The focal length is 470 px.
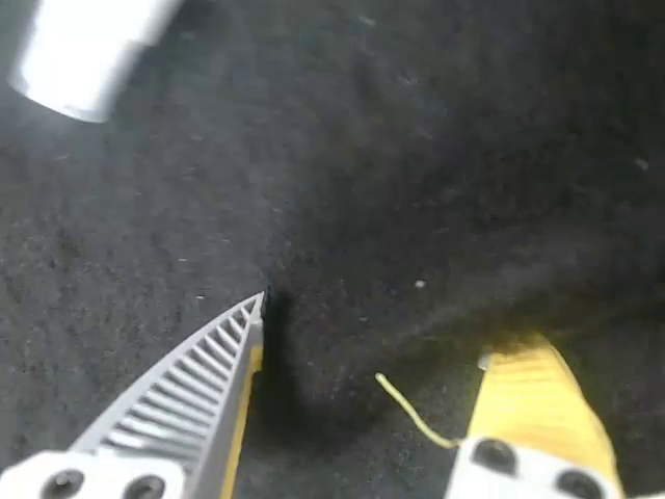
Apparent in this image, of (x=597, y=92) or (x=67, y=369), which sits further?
(x=67, y=369)

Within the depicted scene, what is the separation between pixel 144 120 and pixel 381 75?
0.074 m

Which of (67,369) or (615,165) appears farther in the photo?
(67,369)

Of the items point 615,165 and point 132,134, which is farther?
point 132,134

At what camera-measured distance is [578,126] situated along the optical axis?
0.345 ft

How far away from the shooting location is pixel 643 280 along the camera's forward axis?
10.4 cm

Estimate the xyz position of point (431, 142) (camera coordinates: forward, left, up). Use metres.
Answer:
(0.114, -0.027, 0.024)

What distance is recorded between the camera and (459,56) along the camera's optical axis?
111 millimetres

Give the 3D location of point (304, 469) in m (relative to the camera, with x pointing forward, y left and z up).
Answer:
(0.132, 0.004, -0.062)

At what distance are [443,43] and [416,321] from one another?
0.224ft

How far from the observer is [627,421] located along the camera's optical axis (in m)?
0.107

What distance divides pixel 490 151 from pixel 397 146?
2.2 cm

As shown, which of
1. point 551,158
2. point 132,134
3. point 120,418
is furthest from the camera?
point 132,134

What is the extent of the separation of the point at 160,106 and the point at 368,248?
77mm

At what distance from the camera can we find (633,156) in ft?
0.338

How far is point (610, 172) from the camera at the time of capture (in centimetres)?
10.5

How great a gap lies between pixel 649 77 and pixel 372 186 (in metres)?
0.066

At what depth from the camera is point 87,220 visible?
157 mm

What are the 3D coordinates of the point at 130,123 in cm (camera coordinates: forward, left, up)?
(14.7, 5.9, 3.8)

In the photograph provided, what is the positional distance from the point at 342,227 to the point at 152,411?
62 mm

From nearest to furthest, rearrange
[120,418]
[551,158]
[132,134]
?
[120,418]
[551,158]
[132,134]

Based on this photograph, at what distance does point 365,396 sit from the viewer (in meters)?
0.124

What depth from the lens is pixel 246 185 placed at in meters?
0.130
